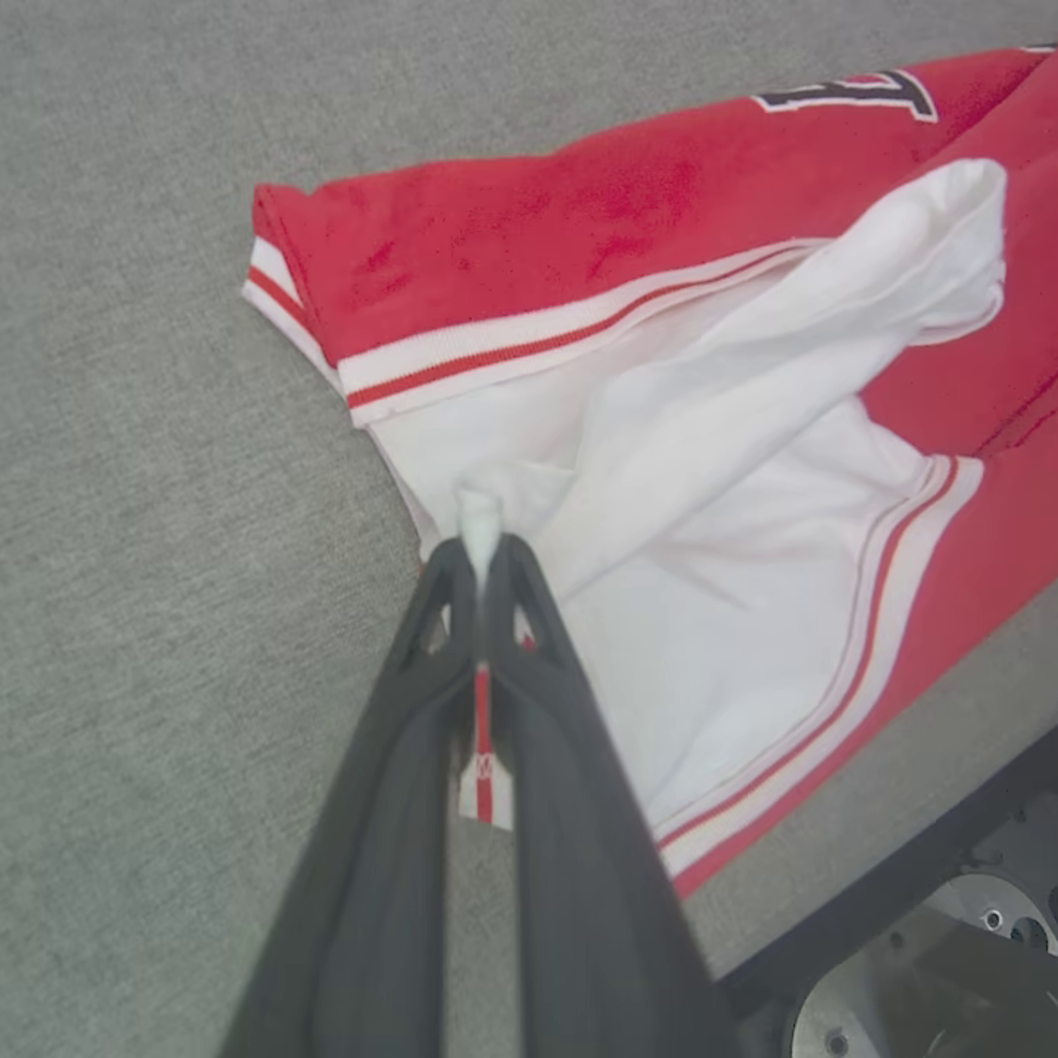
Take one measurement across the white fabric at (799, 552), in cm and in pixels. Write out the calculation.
Real size ≈ 12.1 cm
Opposite edges: (688, 302), (869, 707)
Size in pixels = √((869 - 688)² + (707 - 302)²) = 444 px
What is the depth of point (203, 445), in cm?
18.3
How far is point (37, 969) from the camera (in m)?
0.157
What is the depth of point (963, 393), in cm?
21.6
